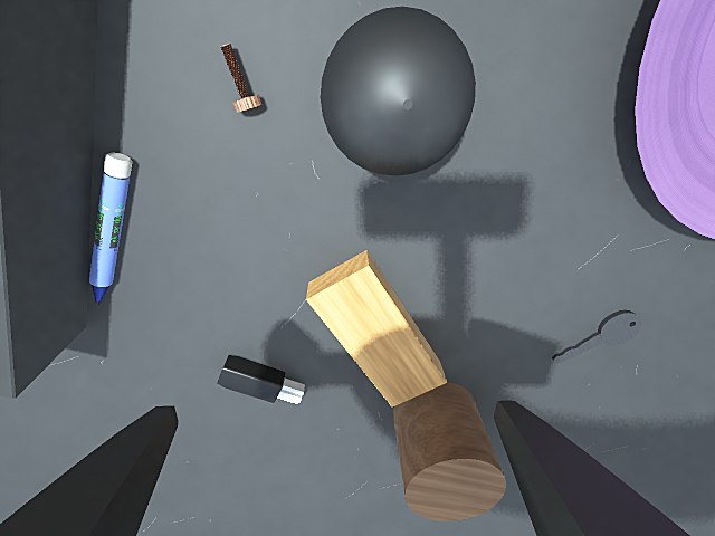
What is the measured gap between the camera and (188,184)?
19.2 centimetres

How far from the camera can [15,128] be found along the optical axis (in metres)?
0.13

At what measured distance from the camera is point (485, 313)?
0.23 metres

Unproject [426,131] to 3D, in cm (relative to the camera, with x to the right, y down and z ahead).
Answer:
(2.3, -4.6, 13.0)

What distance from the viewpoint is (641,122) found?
0.540 ft

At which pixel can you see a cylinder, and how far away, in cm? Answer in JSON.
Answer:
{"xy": [447, 456], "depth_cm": 21.1}

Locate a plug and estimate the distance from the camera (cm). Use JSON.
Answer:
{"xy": [258, 381], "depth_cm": 23.6}

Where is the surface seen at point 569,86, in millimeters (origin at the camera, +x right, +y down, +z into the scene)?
(98, -84, 177)

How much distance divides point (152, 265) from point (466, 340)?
19.2 cm

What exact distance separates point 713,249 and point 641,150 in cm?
10.2

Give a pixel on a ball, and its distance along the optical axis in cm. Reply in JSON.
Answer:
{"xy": [398, 91], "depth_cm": 12.2}

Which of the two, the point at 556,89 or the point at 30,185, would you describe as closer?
the point at 30,185

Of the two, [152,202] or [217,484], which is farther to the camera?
[217,484]

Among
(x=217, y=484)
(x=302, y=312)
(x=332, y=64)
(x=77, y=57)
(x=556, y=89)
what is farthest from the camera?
(x=217, y=484)

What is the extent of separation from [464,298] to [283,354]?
119mm

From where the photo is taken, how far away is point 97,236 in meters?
0.19

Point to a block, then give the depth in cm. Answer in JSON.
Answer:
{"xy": [375, 329], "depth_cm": 21.4}

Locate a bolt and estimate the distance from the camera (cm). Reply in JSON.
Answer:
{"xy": [239, 82], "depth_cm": 16.5}

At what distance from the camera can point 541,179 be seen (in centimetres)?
19.7

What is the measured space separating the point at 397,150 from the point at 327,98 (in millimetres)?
31

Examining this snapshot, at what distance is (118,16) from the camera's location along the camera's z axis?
159 mm

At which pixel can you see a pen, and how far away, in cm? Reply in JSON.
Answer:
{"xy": [110, 222], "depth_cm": 18.9}

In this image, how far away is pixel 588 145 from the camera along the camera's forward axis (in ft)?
0.62
